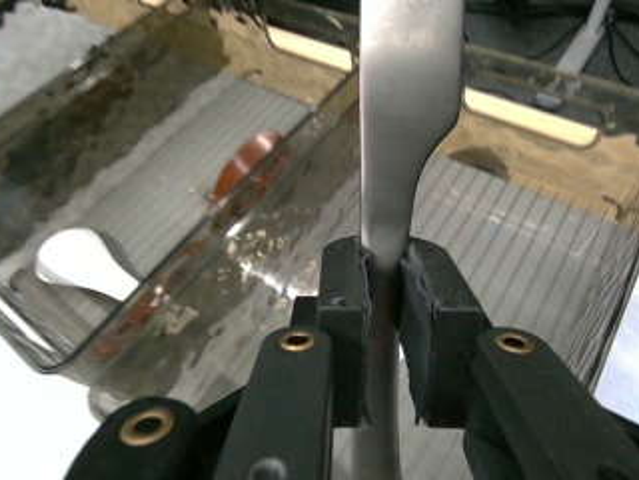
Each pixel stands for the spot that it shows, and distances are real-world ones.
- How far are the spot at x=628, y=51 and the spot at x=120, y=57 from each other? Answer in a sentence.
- The actual distance between the spot at x=628, y=51 and the spot at x=120, y=57 is close to 1544 millimetres.
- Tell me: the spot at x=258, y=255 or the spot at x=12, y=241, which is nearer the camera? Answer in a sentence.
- For the spot at x=258, y=255 versus the spot at x=12, y=241, closer to the camera is the spot at x=258, y=255.
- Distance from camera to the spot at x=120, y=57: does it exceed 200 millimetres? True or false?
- true
